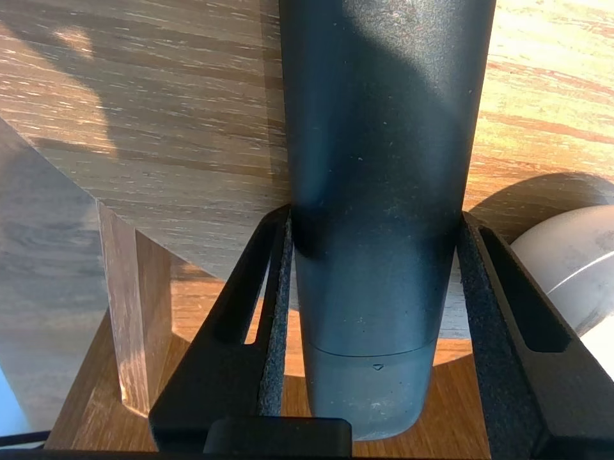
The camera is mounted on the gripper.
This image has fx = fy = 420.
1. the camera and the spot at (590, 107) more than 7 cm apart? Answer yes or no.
Yes.
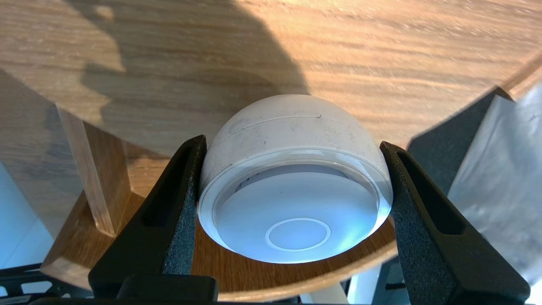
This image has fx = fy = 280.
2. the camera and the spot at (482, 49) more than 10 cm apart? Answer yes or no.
Yes.
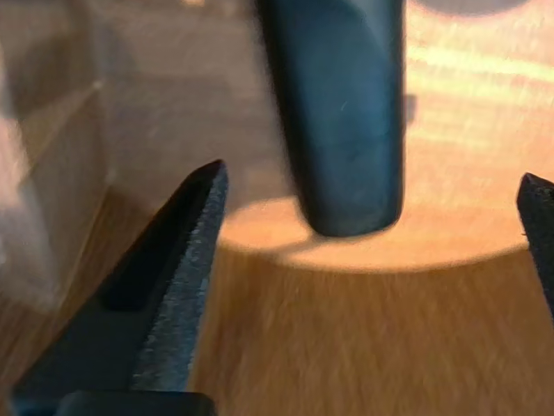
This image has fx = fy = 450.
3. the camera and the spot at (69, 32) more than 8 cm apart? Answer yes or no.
Yes.
